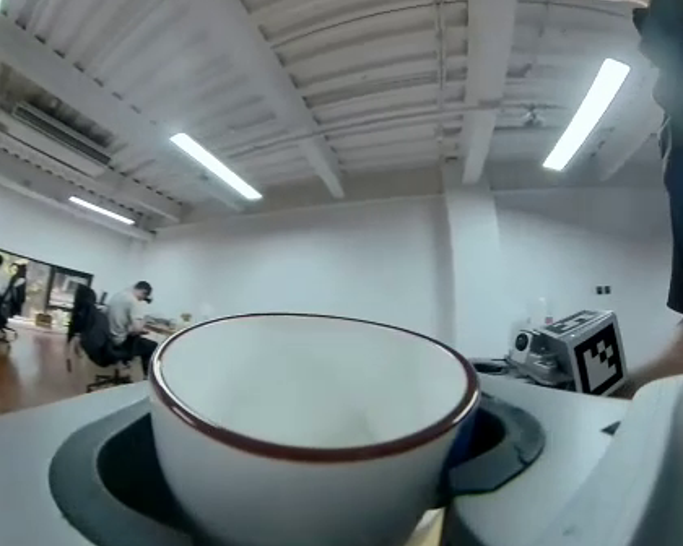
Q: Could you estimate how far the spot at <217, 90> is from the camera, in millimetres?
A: Approx. 1669 mm
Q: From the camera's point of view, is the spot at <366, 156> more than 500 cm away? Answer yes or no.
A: No
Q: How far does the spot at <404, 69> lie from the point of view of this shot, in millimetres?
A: Approx. 1539 mm
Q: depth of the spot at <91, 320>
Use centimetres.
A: Approx. 147 cm
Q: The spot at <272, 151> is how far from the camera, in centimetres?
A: Approx. 261 cm
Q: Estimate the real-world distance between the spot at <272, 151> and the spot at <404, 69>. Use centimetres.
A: Approx. 172 cm
